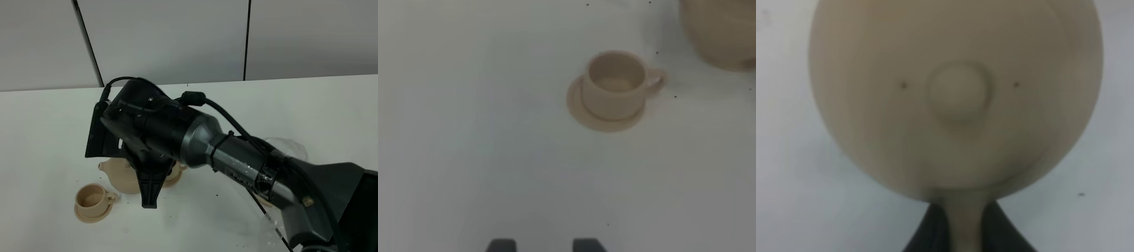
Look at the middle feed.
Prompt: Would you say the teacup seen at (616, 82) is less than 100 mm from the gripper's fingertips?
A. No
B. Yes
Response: A.

